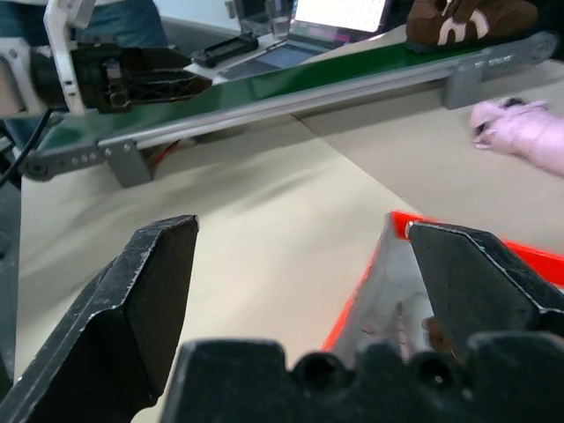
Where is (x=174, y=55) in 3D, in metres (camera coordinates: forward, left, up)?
(0.355, 0.107, 0.156)

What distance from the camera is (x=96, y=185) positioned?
47.7 centimetres

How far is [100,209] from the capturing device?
1.441 feet

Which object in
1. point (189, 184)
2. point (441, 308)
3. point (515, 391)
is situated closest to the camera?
point (515, 391)

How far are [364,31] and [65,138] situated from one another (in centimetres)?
67.8

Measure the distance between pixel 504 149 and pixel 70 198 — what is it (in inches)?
21.31

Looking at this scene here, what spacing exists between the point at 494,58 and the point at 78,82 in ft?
1.512

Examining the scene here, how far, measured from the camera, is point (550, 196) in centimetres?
34.5

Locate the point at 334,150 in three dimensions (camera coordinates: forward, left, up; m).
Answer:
(0.457, -0.072, 0.076)

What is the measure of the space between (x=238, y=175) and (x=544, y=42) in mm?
414

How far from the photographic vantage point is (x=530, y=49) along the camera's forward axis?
433mm

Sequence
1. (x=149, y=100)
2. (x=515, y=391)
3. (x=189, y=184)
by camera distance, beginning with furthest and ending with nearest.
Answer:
(x=189, y=184) > (x=149, y=100) > (x=515, y=391)

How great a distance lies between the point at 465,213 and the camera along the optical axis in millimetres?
346

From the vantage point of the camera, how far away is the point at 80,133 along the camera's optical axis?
0.408 metres

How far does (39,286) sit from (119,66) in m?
0.239

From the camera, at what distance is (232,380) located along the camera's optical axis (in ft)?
0.150

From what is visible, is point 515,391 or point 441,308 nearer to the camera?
point 515,391

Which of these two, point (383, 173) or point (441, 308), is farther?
point (383, 173)

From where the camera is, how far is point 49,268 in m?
0.377

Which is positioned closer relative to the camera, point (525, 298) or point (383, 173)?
point (525, 298)

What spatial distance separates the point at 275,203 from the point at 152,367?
1.105ft

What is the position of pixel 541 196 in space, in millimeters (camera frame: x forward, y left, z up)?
(347, -263, 13)

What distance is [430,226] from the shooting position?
0.094 metres
